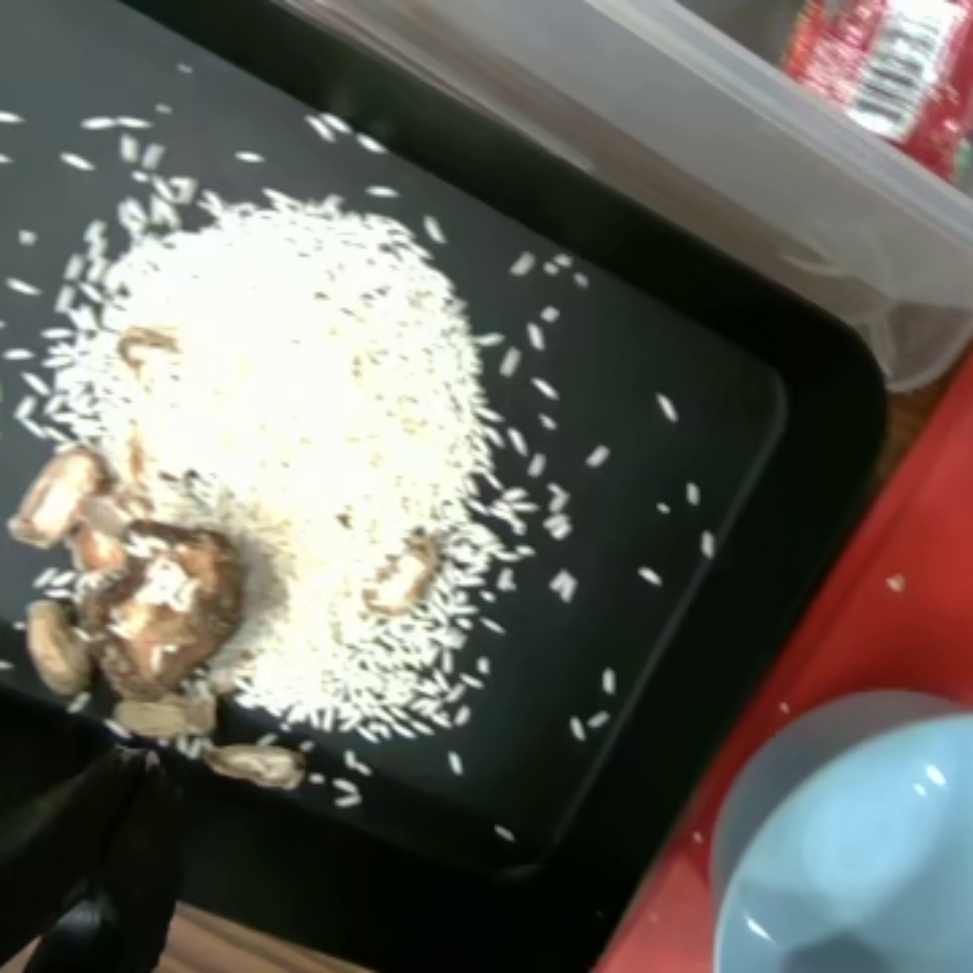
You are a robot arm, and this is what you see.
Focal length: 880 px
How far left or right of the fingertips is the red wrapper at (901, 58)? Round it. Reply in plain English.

That's 7cm right.

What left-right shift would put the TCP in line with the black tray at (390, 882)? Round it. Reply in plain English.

Roughly 6cm left.

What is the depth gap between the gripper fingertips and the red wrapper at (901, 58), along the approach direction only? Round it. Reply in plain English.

About 17cm, forward only.

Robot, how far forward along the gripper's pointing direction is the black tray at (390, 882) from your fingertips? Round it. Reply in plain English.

The black tray at (390, 882): 9cm.

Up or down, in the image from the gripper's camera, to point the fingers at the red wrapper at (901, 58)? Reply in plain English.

It's up.

